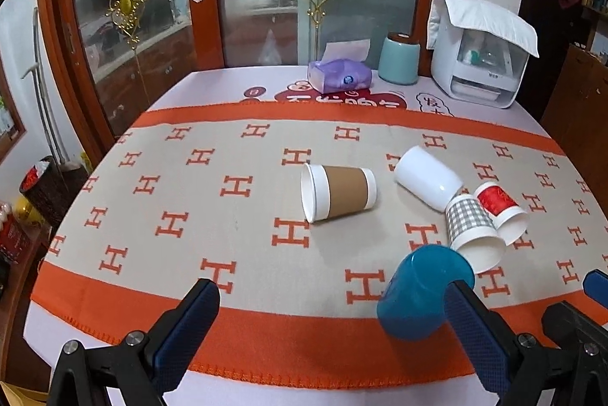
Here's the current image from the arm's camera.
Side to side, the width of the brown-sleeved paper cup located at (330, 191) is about 6 cm.
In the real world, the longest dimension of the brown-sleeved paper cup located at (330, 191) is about 10 cm.
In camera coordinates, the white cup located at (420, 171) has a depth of 35 cm.
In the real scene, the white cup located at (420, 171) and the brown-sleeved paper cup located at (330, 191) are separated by 14 cm, point to point.
